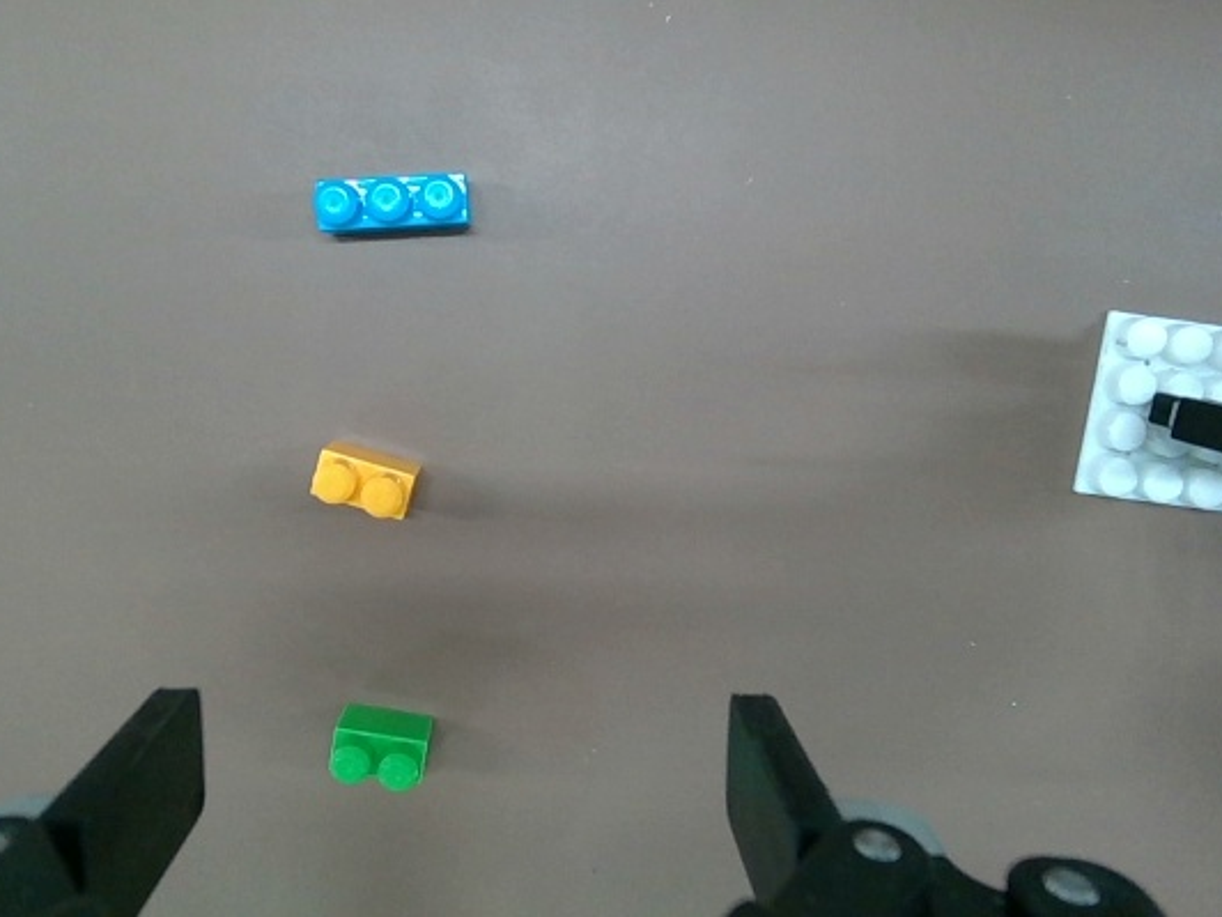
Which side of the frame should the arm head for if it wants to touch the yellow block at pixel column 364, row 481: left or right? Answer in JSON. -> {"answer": "left"}
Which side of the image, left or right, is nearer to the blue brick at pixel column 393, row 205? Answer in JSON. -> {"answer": "left"}
